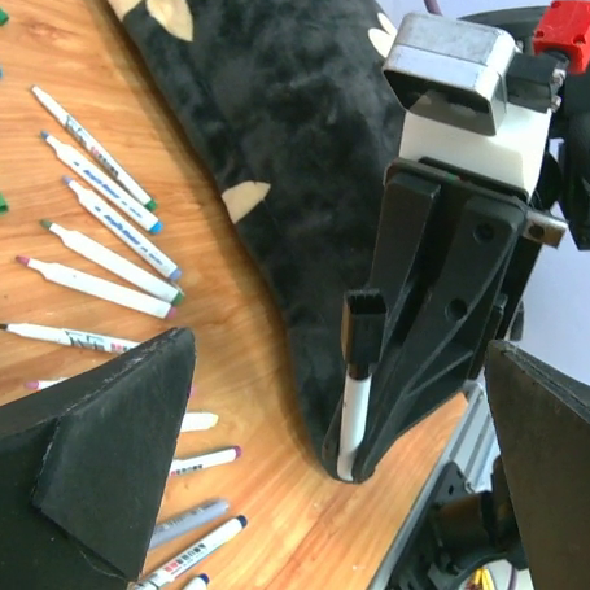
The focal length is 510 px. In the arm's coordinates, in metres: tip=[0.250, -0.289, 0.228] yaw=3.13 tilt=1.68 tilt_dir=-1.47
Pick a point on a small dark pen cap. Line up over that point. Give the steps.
Small dark pen cap: at (365, 307)
Where the gripper would land: (26, 544)
Offset right in the picture ≈ 0.006 m
Offset up in the picture ≈ 0.017 m
Picture right, in the arm's axes = (cos(yaw), sin(yaw)) = (cos(3.13), sin(3.13)) = (-1.000, 0.012)
Picture up, in the arm's axes = (-sin(yaw), cos(yaw)) = (-0.012, -1.000)
Move = offset right × picture right + offset up × picture up = 0.006 × (-1.000, 0.012) + 0.017 × (-0.012, -1.000) = (-0.006, -0.017) m
New position = tip + move = (0.250, -0.289) + (-0.006, -0.017) = (0.244, -0.306) m
Length of the move = √((-0.006)² + (-0.017)²) = 0.018 m
Lined up already (within 0.02 m)? 0.018 < 0.02, so yes
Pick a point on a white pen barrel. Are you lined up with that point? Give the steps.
White pen barrel: at (355, 389)
Where the gripper would land: (26, 544)
Offset right in the picture ≈ 0.032 m
Offset up in the picture ≈ 0.013 m
Picture right, in the arm's axes = (cos(yaw), sin(yaw)) = (cos(3.13), sin(3.13)) = (-1.000, 0.012)
Picture up, in the arm's axes = (-sin(yaw), cos(yaw)) = (-0.012, -1.000)
Move = offset right × picture right + offset up × picture up = 0.032 × (-1.000, 0.012) + 0.013 × (-0.012, -1.000) = (-0.032, -0.013) m
New position = tip + move = (0.250, -0.289) + (-0.032, -0.013) = (0.218, -0.302) m
Length of the move = √((-0.032)² + (-0.013)²) = 0.035 m
Lined up (within 0.02 m)? 0.035 ≥ 0.02, so no
